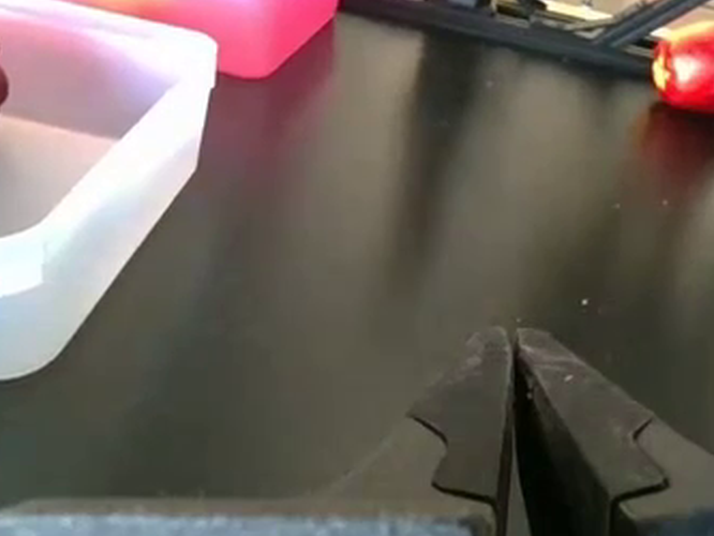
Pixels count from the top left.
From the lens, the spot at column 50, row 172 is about 36.0 cm away.
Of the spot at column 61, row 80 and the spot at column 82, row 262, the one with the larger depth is the spot at column 61, row 80.
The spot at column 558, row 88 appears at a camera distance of 54.7 cm.
